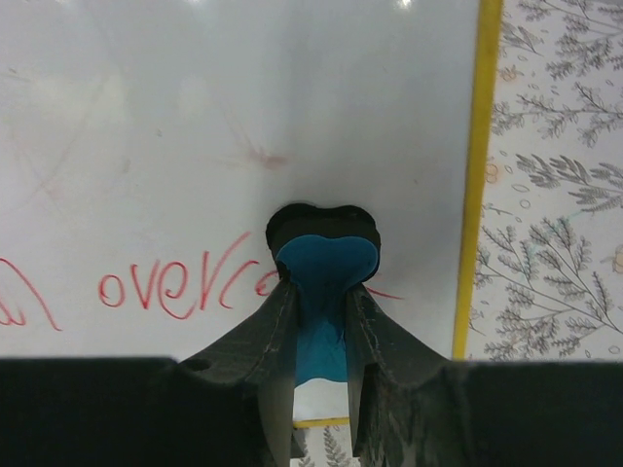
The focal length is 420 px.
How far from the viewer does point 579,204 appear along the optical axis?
272 millimetres

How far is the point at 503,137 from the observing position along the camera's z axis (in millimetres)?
287

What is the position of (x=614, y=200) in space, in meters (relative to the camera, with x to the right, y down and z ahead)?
(0.200, -0.021, 0.270)

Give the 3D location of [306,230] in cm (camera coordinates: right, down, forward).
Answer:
(-0.2, -0.1, 12.9)

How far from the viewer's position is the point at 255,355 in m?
0.08

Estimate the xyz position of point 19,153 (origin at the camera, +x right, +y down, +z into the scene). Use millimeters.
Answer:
(-89, -24, 130)

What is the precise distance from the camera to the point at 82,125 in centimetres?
12.5

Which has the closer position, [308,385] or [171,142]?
[171,142]

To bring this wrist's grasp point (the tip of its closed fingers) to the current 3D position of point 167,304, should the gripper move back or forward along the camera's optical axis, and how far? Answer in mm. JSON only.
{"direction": "forward", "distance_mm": 19}

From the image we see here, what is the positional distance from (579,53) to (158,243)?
0.31m

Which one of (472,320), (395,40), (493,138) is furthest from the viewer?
(493,138)

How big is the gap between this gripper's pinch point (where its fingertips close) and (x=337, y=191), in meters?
0.04

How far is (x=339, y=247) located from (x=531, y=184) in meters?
0.21

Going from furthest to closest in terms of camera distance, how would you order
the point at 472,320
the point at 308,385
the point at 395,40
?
the point at 472,320, the point at 308,385, the point at 395,40

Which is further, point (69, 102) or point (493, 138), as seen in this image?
point (493, 138)

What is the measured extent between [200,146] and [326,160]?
0.04 m

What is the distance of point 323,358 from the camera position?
0.14m

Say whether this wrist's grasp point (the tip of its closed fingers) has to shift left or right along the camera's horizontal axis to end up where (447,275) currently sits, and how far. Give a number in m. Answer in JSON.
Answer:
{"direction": "right", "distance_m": 0.050}

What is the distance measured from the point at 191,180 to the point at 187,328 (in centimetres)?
7.1

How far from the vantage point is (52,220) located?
0.15 meters

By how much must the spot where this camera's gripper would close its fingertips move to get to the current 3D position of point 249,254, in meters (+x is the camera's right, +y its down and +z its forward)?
(-0.026, -0.012, 0.005)

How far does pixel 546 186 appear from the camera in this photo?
277 millimetres

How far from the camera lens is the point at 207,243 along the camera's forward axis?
15.2cm

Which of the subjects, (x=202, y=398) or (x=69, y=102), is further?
(x=69, y=102)

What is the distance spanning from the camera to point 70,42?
111 millimetres

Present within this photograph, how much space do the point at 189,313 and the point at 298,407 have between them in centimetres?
9.4

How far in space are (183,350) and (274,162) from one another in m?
0.10
